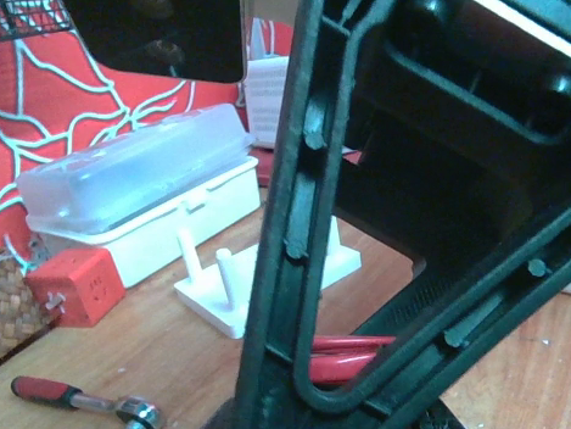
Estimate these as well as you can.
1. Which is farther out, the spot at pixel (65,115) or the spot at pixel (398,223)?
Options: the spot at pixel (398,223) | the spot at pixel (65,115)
the spot at pixel (65,115)
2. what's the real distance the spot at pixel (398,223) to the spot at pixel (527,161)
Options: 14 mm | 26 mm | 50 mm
50 mm
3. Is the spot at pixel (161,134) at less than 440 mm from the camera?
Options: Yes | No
No
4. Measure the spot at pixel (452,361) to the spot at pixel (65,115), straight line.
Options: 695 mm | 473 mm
695 mm
